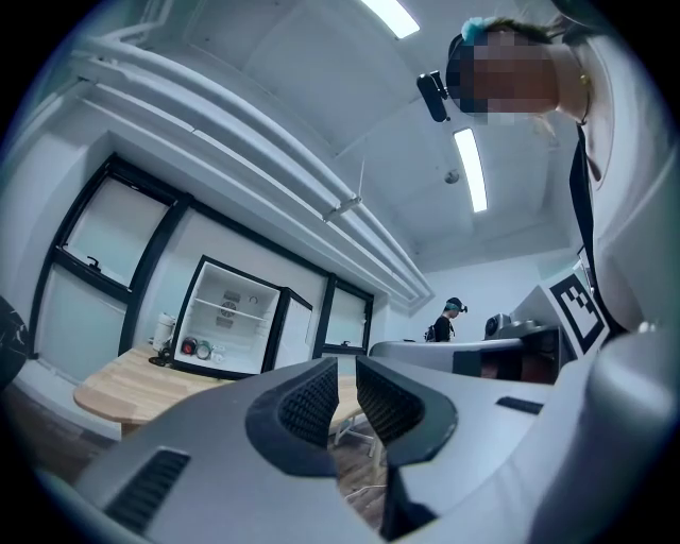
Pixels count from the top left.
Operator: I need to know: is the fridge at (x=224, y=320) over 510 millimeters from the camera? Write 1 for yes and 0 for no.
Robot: 1
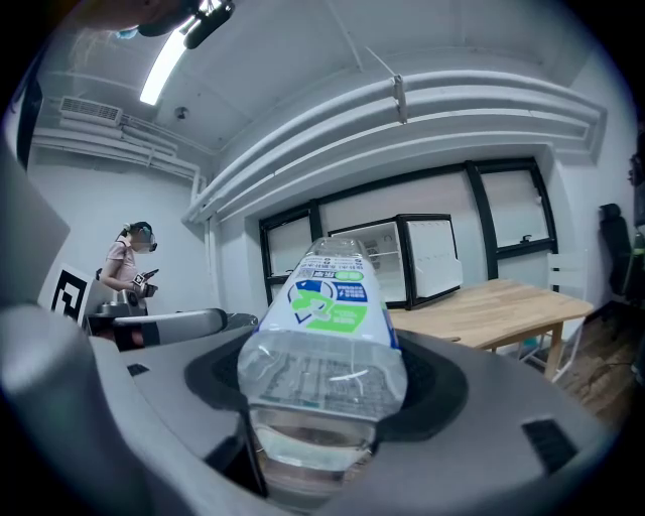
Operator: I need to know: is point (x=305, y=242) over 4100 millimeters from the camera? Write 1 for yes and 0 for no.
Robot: 0
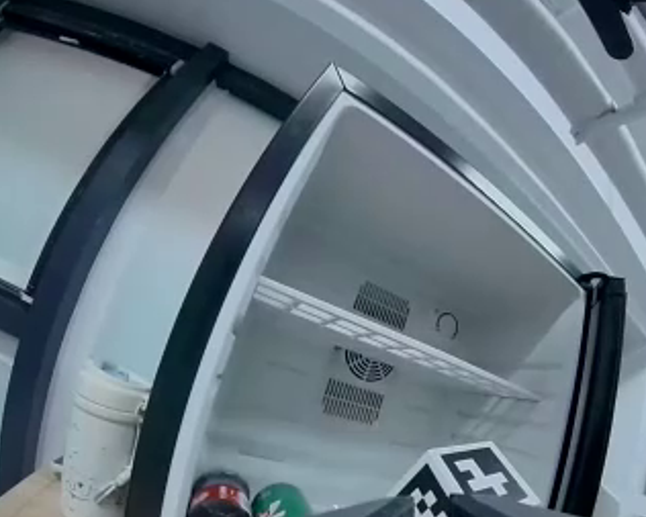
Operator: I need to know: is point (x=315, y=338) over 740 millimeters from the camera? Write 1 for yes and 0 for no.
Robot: 0
